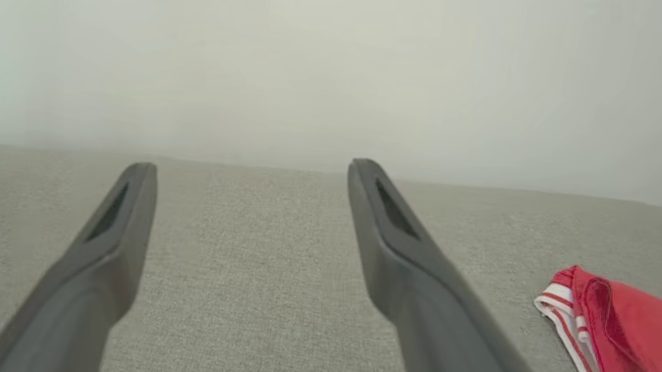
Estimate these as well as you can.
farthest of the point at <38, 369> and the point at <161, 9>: the point at <161, 9>
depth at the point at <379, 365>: 0.300 m
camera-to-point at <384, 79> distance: 0.605 m
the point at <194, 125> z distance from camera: 0.653 m
